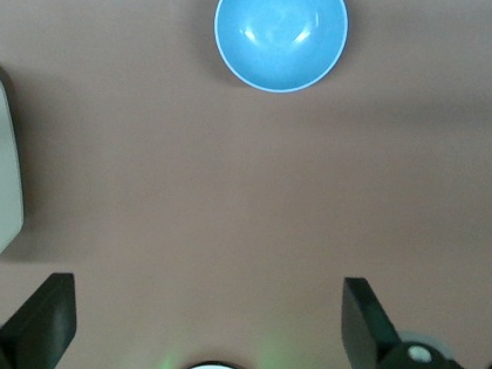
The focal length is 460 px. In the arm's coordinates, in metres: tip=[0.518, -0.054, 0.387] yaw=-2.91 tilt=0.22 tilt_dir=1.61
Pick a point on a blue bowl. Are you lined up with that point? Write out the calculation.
Blue bowl: pixel (282, 20)
Spot straight below the gripper: (243, 82)
Gap right in the picture ≈ 0.045 m
Gap up in the picture ≈ 0.073 m
Picture right, in the arm's axes = (cos(yaw), sin(yaw)) = (cos(-2.91), sin(-2.91)) = (-0.973, -0.230)
Picture up, in the arm's axes = (-sin(yaw), cos(yaw)) = (0.230, -0.973)
Move = gap right × picture right + gap up × picture up = 0.045 × (-0.973, -0.230) + 0.073 × (0.230, -0.973) = (-0.027, -0.081) m
Goal = tip + move = (0.518, -0.054) + (-0.027, -0.081) = (0.491, -0.135) m
Distance to move = √((-0.027)² + (-0.081)²) = 0.085 m
Lined up (within 0.02 m)? 0.085 ≥ 0.02, so no
